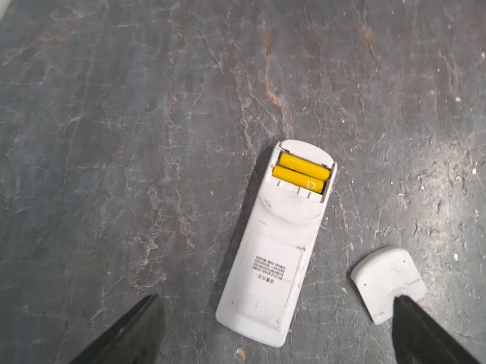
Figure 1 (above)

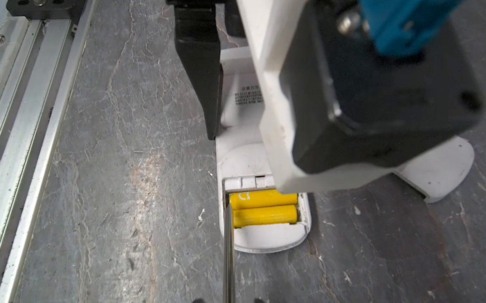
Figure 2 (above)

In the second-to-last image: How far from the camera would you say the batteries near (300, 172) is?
The batteries near (300, 172) sits about 20.4 cm away.

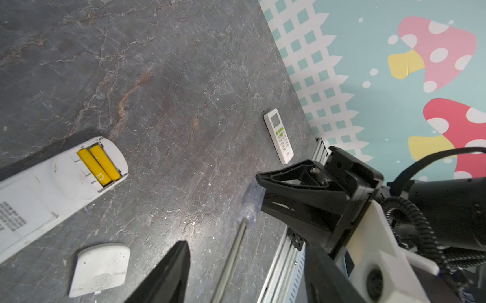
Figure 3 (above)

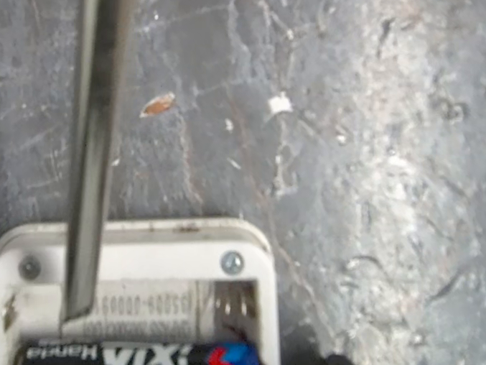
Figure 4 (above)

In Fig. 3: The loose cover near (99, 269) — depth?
That's 21.2 cm.

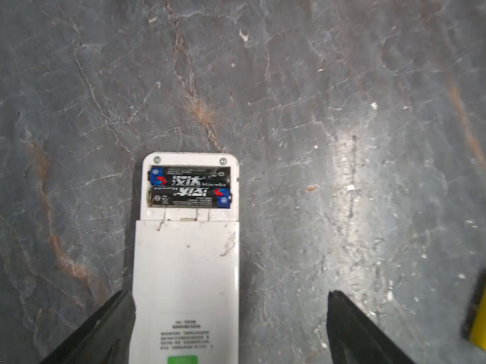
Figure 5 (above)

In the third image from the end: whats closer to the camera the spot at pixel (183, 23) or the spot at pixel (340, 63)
The spot at pixel (183, 23) is the nearer one.

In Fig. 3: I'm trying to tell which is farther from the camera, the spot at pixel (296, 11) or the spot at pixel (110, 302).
I think the spot at pixel (296, 11).

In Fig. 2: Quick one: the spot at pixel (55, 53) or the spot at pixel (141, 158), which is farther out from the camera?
The spot at pixel (55, 53) is the more distant one.

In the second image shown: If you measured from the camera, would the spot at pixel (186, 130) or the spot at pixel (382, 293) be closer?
The spot at pixel (382, 293) is nearer.

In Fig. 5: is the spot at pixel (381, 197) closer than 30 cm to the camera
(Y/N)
Y

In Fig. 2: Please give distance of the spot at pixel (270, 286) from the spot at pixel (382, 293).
Straight line: 6.6 cm.

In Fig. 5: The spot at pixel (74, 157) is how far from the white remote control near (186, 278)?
9.4 cm

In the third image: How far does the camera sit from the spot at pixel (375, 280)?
I'd say 12.1 cm.

